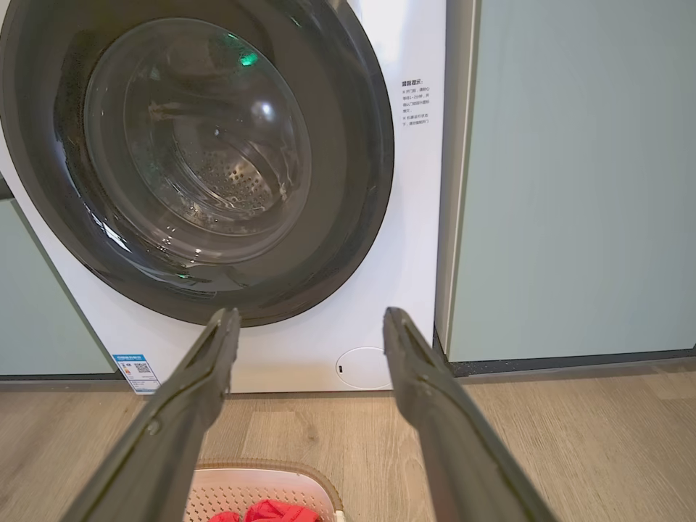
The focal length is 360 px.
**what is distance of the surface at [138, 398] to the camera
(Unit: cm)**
about 73.5 centimeters

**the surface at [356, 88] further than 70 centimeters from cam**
no

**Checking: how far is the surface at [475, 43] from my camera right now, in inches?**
about 15.9 inches

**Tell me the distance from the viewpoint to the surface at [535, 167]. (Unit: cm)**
about 47.9 centimeters

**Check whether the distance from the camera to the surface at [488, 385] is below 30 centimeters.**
no

